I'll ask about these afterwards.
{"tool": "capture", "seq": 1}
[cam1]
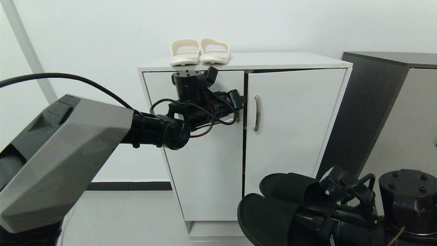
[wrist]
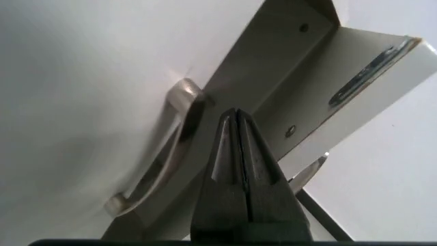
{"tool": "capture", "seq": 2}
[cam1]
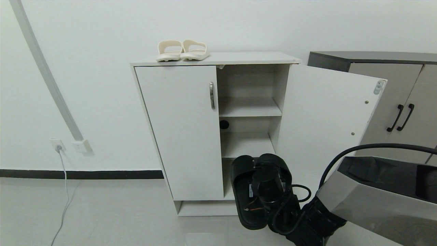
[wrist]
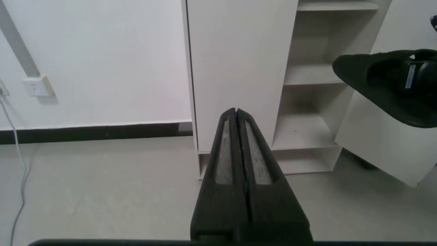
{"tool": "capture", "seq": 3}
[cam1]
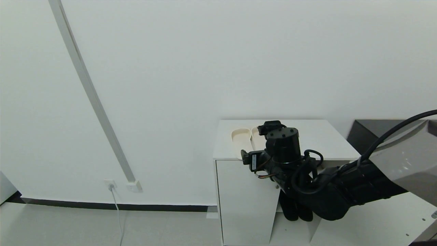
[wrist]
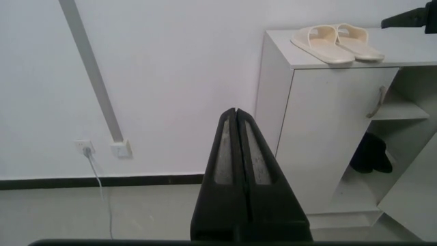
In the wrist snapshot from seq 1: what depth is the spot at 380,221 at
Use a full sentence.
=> Relative to the camera, the spot at 380,221 sits at a depth of 1.2 m.
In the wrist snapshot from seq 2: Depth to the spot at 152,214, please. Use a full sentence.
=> From the look of it, the spot at 152,214 is 0.6 m from the camera.
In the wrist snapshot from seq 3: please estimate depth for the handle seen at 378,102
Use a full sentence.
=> The picture puts the handle seen at 378,102 at a depth of 0.5 m.
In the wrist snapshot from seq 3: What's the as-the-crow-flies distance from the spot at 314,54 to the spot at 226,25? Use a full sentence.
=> The 3D distance between the spot at 314,54 and the spot at 226,25 comes to 0.3 m.
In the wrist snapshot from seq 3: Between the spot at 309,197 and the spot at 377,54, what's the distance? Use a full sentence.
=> Between the spot at 309,197 and the spot at 377,54, the distance is 0.5 m.
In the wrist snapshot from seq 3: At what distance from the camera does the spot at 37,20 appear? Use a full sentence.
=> Along the camera's viewing axis, the spot at 37,20 is 0.6 m out.
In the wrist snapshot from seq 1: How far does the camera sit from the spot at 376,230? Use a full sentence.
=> Seen from the camera, the spot at 376,230 lies at a depth of 1.2 m.
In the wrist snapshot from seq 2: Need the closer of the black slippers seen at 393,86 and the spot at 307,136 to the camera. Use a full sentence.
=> Of the black slippers seen at 393,86 and the spot at 307,136, nearest the camera position is the black slippers seen at 393,86.
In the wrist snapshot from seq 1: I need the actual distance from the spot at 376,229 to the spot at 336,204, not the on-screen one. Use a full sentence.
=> The real-world distance between the spot at 376,229 and the spot at 336,204 is approximately 0.2 m.
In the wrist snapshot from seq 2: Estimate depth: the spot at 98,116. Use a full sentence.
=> In camera coordinates, the spot at 98,116 has a depth of 0.8 m.
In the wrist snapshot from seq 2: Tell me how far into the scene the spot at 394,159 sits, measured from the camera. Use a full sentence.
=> The spot at 394,159 is at a depth of 0.6 m.
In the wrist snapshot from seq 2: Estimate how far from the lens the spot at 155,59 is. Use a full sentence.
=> The spot at 155,59 has a depth from the camera of 0.7 m.
